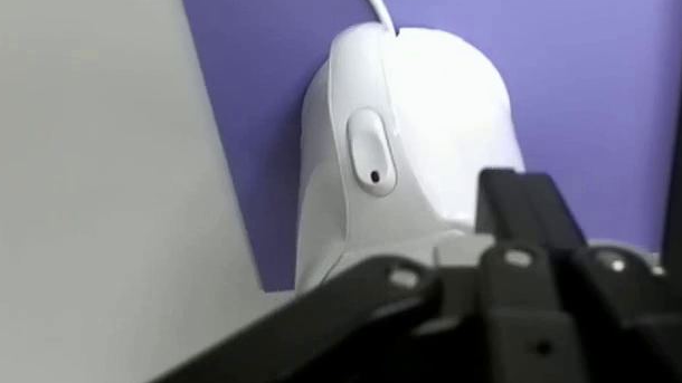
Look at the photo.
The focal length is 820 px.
The camera is separated from the oval button at 371,152 by 34.9 cm.
In camera coordinates, pixel 124,375 has a depth of 69.9 cm.
distance from pixel 310,275 to the oval button at 371,152 is roughly 7.6 cm
The Euclidean distance from pixel 287,289 to pixel 649,22 measures 32.4 cm.
In camera coordinates, pixel 492,348 has a depth of 10.0 cm.
